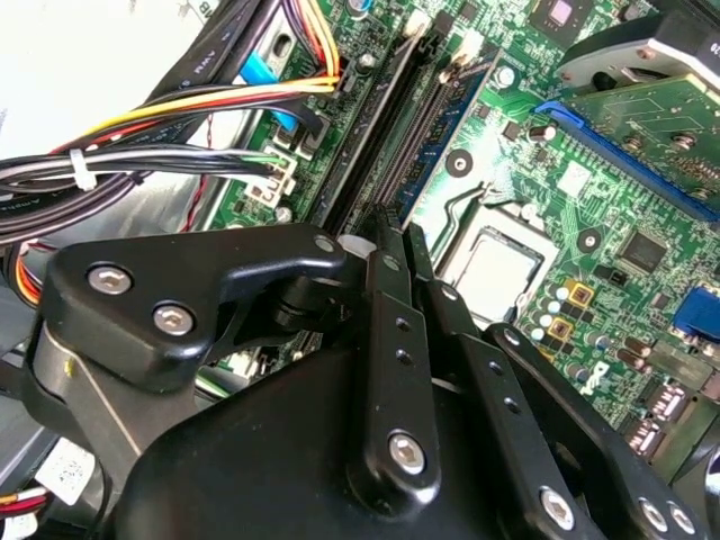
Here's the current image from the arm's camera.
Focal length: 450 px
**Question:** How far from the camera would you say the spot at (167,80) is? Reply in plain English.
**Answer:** I'd estimate 0.117 m.

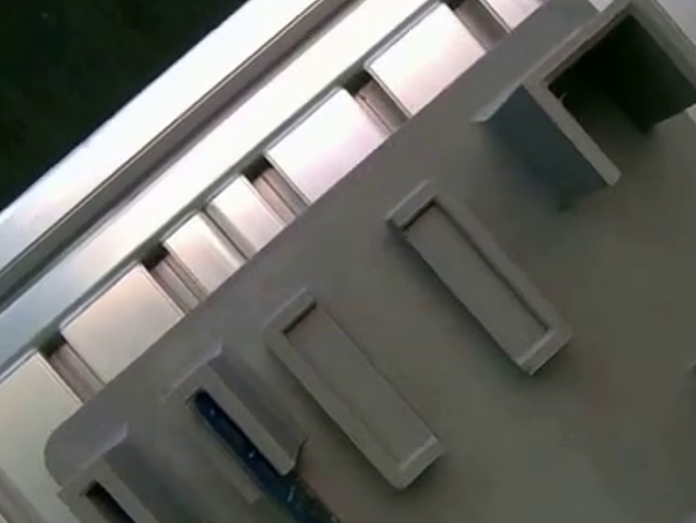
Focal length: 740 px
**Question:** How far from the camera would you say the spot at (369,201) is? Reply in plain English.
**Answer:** I'd estimate 0.212 m.

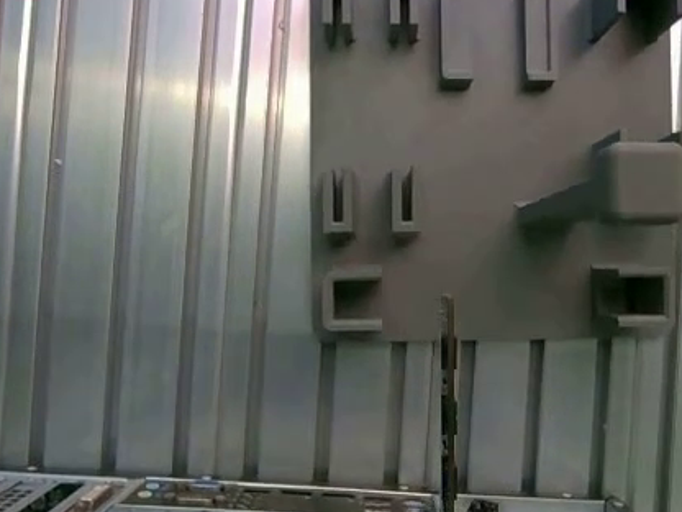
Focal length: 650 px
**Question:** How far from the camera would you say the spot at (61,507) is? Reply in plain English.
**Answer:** I'd estimate 0.310 m.

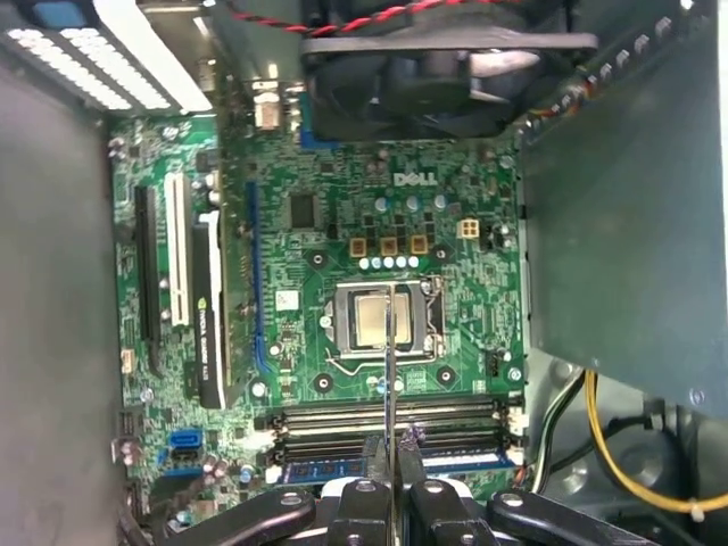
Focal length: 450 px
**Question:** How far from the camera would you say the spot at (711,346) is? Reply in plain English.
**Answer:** I'd estimate 0.147 m.

